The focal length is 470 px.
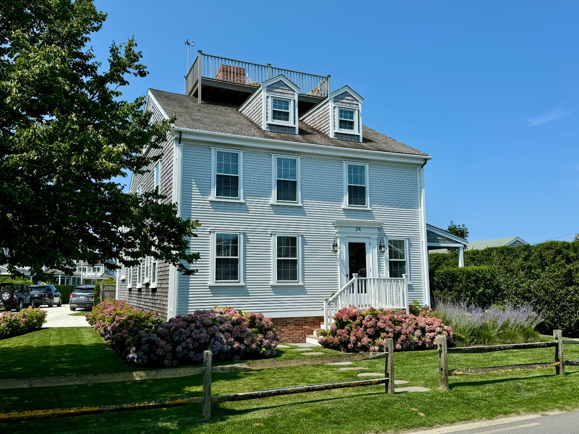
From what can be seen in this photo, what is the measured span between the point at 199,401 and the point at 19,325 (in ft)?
50.3

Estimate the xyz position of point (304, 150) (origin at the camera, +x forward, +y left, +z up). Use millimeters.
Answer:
(17141, -533, 2443)

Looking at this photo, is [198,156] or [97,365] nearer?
[97,365]

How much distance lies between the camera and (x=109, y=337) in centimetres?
1457

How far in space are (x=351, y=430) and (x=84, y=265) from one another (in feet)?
265

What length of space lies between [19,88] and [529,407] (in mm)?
9671

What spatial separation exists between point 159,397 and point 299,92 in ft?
43.0

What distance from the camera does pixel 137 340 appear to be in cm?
1176

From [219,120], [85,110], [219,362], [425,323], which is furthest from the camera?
[219,120]

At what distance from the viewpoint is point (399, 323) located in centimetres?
1417

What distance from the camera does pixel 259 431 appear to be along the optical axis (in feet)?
20.2

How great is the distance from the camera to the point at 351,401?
7.58 metres

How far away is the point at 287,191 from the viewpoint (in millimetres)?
16985

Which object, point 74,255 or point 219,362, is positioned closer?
point 74,255

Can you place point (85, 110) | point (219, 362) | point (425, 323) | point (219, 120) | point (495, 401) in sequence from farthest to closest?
point (219, 120) → point (425, 323) → point (219, 362) → point (85, 110) → point (495, 401)

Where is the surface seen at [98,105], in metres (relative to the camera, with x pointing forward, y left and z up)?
(10.01, 4.09, 2.38)

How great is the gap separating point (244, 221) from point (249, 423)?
33.1 ft

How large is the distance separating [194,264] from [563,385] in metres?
10.5

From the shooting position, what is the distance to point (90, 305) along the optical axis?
1328 inches

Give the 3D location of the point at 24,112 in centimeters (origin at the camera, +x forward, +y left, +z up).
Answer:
(862, 487, 193)

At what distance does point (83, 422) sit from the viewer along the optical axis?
701 cm

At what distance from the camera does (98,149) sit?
8.54 metres

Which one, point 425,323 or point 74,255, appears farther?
point 425,323
